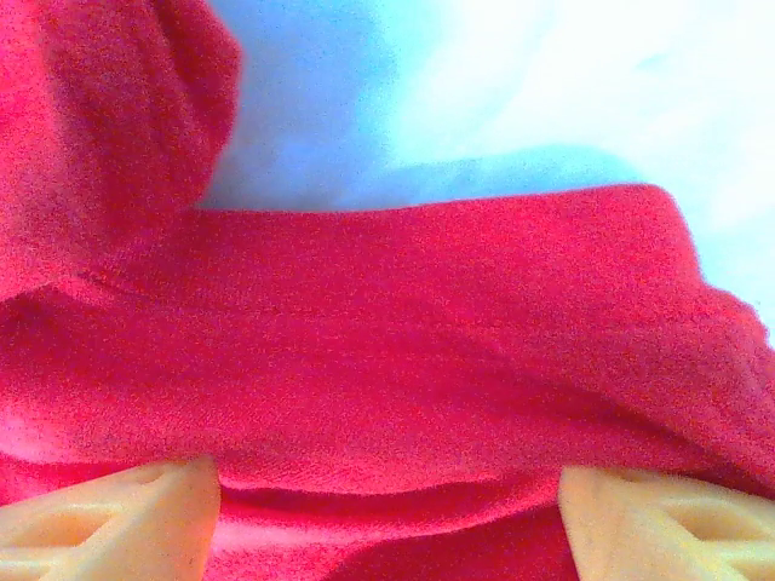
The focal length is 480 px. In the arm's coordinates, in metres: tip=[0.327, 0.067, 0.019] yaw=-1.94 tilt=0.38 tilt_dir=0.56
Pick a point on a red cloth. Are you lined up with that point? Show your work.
Red cloth: pixel (391, 378)
Where the gripper would land: (390, 475)
Offset right in the image ≈ 0.000 m
Offset up in the image ≈ 0.020 m
Image right, in the arm's axes = (cos(yaw), sin(yaw)) = (cos(-1.94), sin(-1.94)) = (-0.361, -0.933)
Image up, in the arm's axes = (-sin(yaw), cos(yaw)) = (0.933, -0.361)
Move = offset right × image right + offset up × image up = 0.000 × (-0.361, -0.933) + 0.020 × (0.933, -0.361) = (0.019, -0.007) m
New position = tip + move = (0.327, 0.067) + (0.019, -0.007) = (0.346, 0.060) m
Distance to move = √(0.019² + (-0.007)²) = 0.02025 m
Lined up (within 0.02 m)? 0.02025 ≥ 0.02, so no
